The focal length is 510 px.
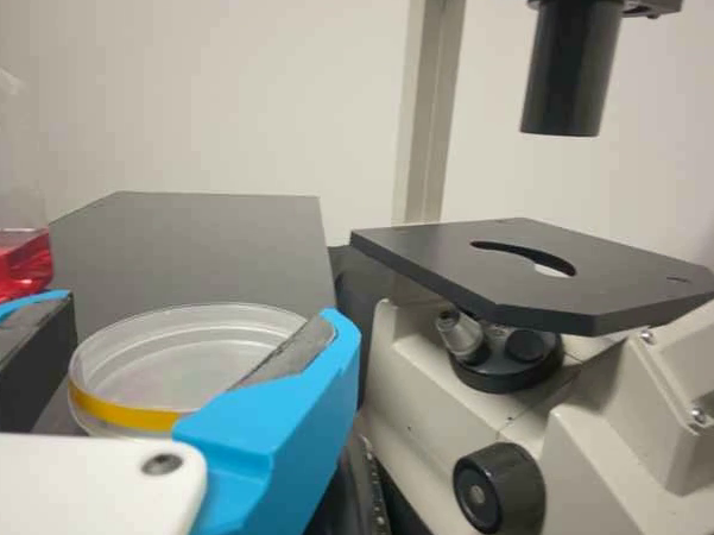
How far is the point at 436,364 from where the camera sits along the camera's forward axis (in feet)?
1.231

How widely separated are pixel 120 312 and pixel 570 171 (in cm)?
62.4

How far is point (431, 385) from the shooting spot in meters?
0.360

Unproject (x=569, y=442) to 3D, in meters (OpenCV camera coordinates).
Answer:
(0.106, 0.087, 0.260)

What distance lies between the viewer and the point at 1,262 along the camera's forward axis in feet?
0.868

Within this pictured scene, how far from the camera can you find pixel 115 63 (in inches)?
38.62

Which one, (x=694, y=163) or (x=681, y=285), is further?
(x=694, y=163)

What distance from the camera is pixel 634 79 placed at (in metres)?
0.579

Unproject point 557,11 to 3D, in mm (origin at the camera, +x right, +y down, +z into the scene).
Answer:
(110, -140, 289)

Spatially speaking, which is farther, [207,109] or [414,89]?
[207,109]

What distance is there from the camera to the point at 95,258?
37.2cm

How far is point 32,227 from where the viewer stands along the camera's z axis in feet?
0.958

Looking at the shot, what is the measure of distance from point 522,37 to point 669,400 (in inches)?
32.42

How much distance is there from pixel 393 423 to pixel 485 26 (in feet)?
2.479

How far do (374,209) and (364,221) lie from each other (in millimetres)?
36

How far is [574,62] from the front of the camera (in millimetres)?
292

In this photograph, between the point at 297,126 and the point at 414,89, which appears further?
the point at 297,126

